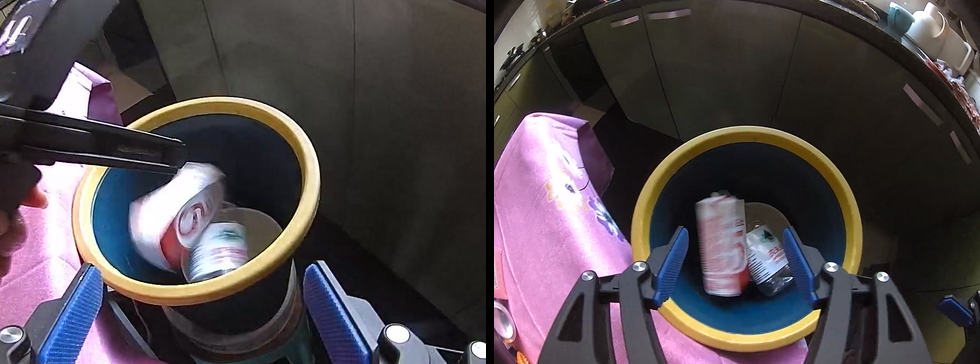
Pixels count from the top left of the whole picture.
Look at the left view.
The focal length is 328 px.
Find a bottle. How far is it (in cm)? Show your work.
Location: (218, 251)
Opposite edges: (186, 257), (247, 241)
Size in the image = √((247 − 186)² + (257 − 241)²) = 63 px
Actual size ≈ 6.8 cm
Depth = focal length × actual size ÷ size in the image = 328 × 6.8 ÷ 63 = 35.4 cm
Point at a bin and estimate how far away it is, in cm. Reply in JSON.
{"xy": [308, 177], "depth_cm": 25.5}
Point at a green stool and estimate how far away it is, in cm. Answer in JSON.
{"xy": [255, 362], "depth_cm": 51.2}
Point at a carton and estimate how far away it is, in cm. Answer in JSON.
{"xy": [181, 214], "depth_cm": 33.9}
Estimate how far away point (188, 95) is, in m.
1.148
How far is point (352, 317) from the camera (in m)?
0.080
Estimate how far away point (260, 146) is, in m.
0.344
